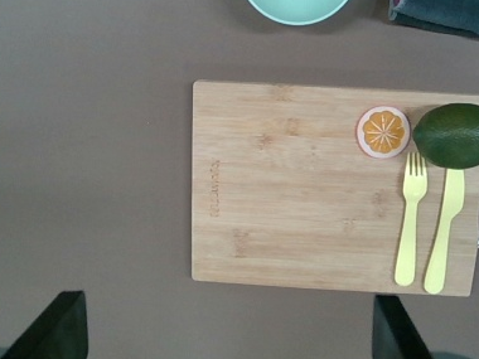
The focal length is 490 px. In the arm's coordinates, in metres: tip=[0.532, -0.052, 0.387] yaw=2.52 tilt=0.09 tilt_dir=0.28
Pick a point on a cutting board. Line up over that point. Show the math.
Cutting board: at (289, 183)
Where the gripper would land: (273, 118)
Offset right in the picture ≈ 0.018 m
Offset up in the picture ≈ -0.073 m
Picture right, in the arm's axes = (cos(yaw), sin(yaw)) = (cos(2.52), sin(2.52)) = (-0.813, 0.582)
Picture up, in the arm's axes = (-sin(yaw), cos(yaw)) = (-0.582, -0.813)
Move = offset right × picture right + offset up × picture up = 0.018 × (-0.813, 0.582) + (-0.073) × (-0.582, -0.813) = (0.028, 0.070) m
Target = tip + move = (0.532, -0.052) + (0.028, 0.070) = (0.560, 0.018) m
Distance to move = √(0.028² + 0.070²) = 0.075 m
Lined up before moving (within 0.02 m)? 0.075 ≥ 0.02, so no
